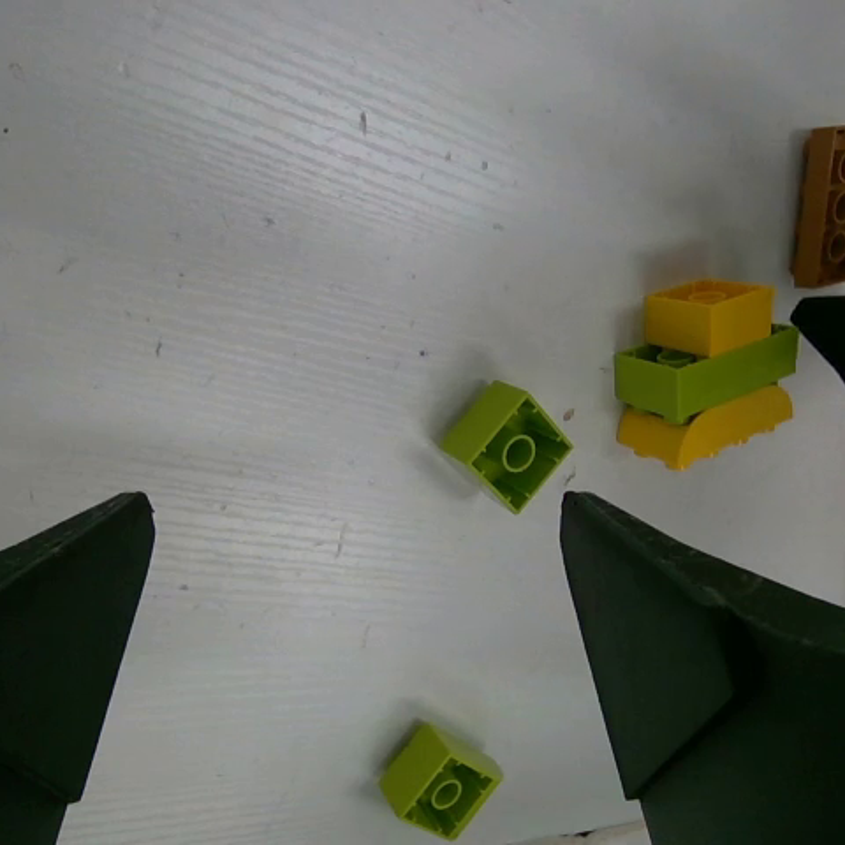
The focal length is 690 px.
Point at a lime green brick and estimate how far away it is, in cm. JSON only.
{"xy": [437, 782], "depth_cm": 26.4}
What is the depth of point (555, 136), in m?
0.23
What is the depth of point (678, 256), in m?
0.27
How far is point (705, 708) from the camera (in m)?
0.09
